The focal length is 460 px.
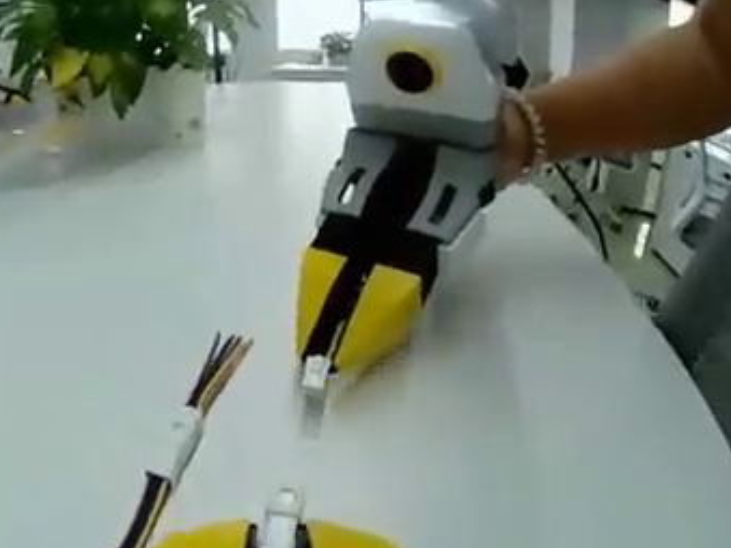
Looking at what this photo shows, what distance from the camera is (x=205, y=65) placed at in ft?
1.982

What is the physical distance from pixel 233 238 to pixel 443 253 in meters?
0.186

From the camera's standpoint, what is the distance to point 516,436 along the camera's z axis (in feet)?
0.590

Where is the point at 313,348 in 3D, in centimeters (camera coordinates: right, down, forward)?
(-2.1, 3.1, 18.7)

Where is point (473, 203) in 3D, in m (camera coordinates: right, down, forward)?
(0.052, -0.033, 0.211)

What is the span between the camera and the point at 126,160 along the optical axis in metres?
0.556

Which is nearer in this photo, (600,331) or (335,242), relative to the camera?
(335,242)

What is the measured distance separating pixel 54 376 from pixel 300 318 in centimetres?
12.7

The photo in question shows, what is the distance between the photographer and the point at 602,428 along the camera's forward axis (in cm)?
18.6

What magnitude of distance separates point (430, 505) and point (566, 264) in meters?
0.252

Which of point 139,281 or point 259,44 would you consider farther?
point 259,44

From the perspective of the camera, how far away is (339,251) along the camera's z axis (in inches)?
8.04

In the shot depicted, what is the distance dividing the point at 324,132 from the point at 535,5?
516.4 centimetres

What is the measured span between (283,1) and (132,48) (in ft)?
17.065

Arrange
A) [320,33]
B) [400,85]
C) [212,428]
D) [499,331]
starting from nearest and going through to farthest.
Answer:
[212,428] < [400,85] < [499,331] < [320,33]

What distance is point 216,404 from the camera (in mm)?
181

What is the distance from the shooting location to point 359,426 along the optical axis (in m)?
0.180

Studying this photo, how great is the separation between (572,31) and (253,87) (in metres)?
3.969

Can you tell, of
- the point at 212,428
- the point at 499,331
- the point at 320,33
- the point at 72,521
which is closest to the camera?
the point at 72,521

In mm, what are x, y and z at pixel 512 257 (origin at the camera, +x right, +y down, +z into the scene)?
(113, -14, 338)

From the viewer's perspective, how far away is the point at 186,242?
0.323m

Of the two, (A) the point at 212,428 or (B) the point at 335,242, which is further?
(B) the point at 335,242

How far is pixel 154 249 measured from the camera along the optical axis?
0.311 metres
